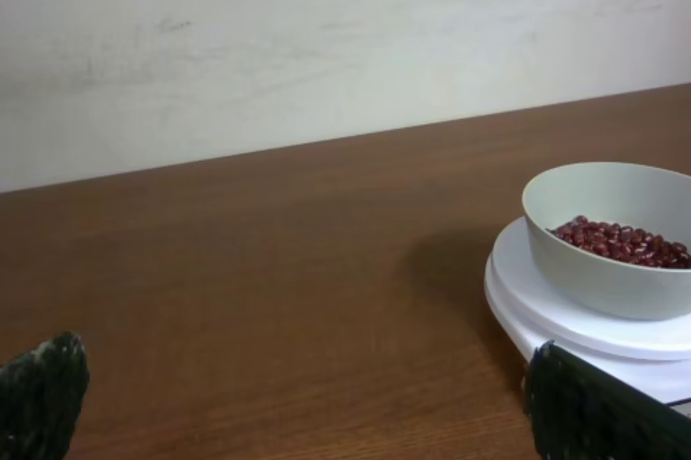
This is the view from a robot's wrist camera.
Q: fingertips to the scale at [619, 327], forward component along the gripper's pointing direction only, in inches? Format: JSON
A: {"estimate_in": 5.2}
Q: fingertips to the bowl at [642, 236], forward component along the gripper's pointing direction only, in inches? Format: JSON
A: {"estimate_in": 7.4}
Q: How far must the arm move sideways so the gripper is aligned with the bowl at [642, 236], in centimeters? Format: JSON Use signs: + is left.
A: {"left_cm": -20.9}
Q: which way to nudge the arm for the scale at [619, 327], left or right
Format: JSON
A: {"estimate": "right"}
